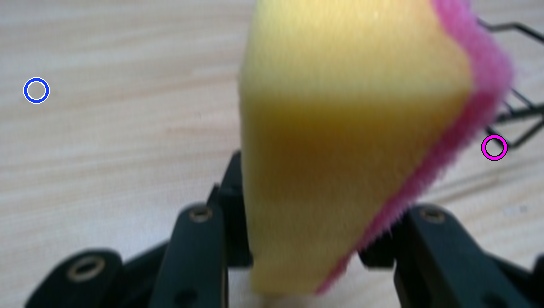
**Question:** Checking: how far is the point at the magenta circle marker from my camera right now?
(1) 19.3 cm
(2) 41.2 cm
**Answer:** 1

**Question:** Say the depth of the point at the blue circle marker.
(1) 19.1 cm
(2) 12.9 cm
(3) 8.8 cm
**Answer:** 1

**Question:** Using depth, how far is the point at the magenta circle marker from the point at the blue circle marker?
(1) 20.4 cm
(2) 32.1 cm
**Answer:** 2

